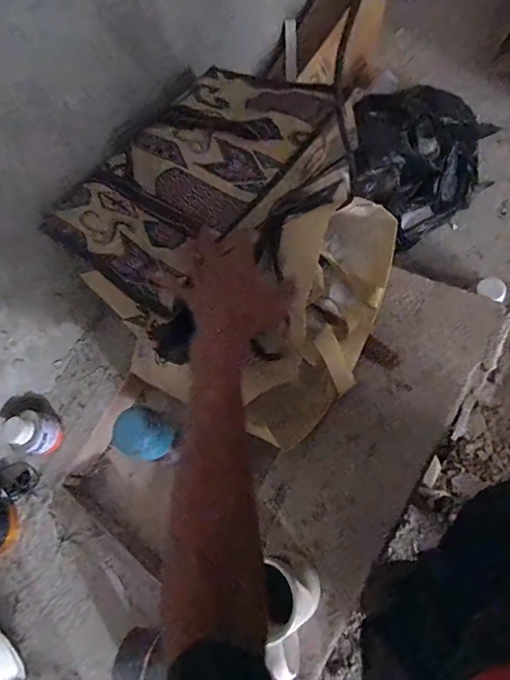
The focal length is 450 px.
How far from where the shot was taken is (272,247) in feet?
1.91

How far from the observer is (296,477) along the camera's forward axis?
23.88 inches

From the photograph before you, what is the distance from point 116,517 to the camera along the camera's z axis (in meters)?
0.72

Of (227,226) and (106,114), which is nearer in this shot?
(227,226)

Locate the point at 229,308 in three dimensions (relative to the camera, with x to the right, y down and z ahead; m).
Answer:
(-0.032, -0.041, 0.586)

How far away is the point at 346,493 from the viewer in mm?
590

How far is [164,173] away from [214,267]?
16.5cm

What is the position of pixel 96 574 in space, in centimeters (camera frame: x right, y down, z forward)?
(-23.3, 34.6, 66.7)

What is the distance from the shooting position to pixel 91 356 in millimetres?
818

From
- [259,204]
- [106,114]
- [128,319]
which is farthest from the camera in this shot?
[106,114]

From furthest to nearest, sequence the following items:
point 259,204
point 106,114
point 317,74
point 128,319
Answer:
point 317,74, point 106,114, point 128,319, point 259,204

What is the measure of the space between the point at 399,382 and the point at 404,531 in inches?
33.62

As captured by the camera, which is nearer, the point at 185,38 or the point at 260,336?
the point at 260,336

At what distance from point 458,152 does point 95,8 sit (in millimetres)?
593

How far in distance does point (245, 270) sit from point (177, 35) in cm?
46.2

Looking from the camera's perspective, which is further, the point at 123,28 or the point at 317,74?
the point at 317,74

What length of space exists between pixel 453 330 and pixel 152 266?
1.344 feet

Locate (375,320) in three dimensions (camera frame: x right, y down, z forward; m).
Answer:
(0.171, -0.028, 0.635)

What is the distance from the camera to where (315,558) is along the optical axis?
0.58m

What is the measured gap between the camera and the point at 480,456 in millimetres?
1275

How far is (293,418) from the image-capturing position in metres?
0.60

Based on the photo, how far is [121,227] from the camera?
1.987 ft

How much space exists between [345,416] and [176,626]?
0.37 meters
